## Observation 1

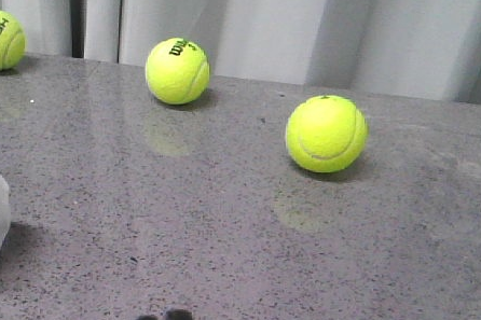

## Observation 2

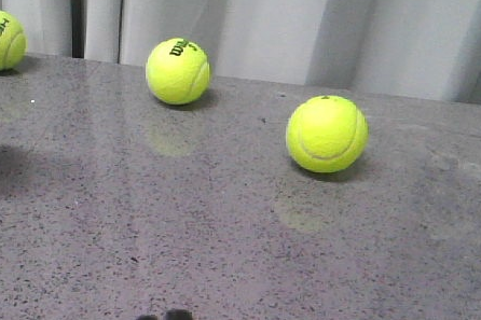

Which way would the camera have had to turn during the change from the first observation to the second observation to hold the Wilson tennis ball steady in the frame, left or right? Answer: Right
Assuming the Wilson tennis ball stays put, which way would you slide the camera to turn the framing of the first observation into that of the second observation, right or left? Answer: Left
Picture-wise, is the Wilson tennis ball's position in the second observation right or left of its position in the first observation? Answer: Right
